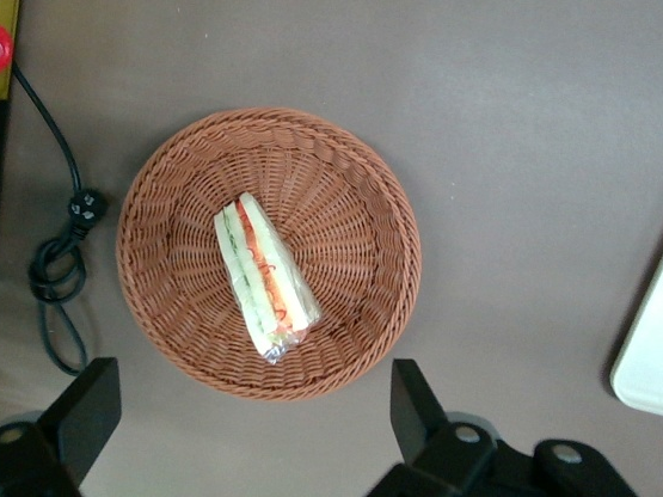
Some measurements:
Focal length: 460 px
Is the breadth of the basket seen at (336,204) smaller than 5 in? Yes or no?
No.
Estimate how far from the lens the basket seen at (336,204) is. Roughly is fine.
18 in.
